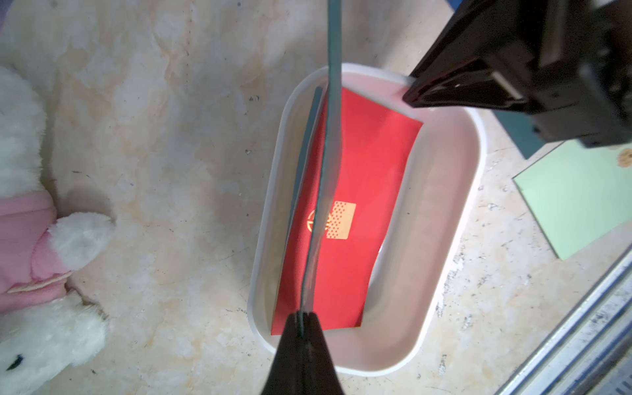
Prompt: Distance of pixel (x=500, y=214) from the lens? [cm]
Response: 25.4 centimetres.

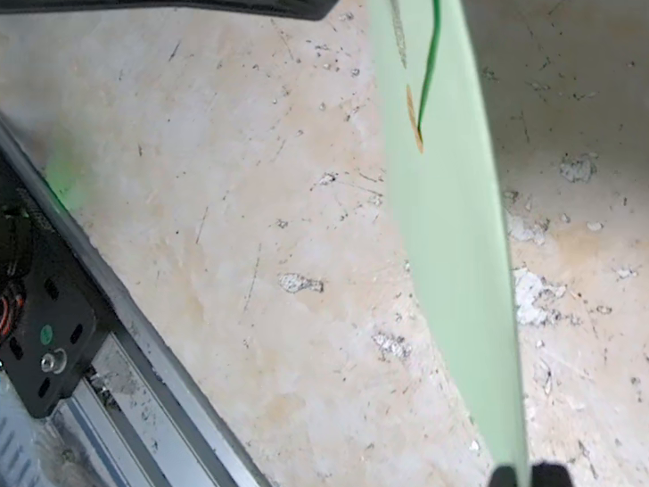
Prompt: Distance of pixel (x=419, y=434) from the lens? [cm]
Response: 27.9 centimetres.

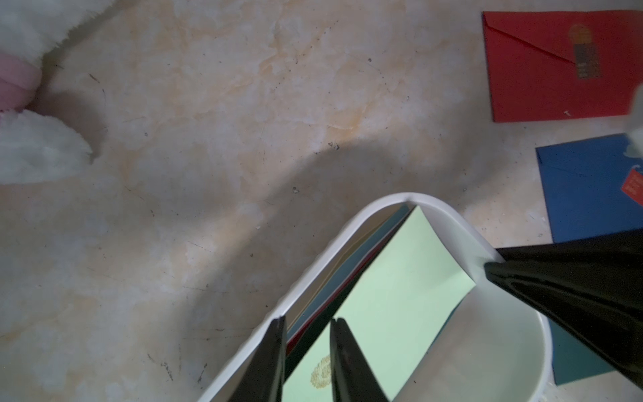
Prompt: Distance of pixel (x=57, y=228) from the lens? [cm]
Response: 18.9 centimetres.

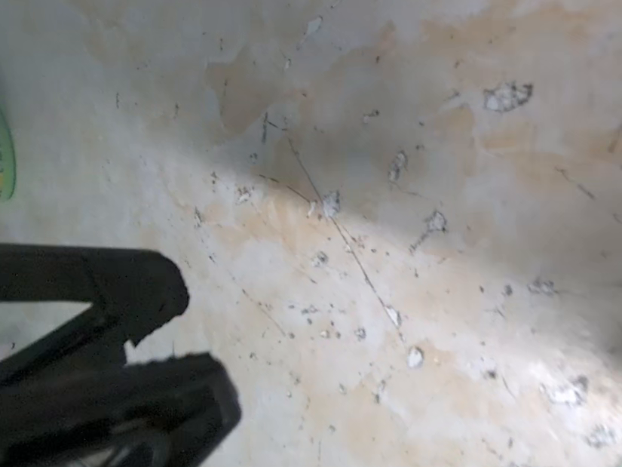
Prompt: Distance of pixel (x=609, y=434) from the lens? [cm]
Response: 11.3 centimetres.

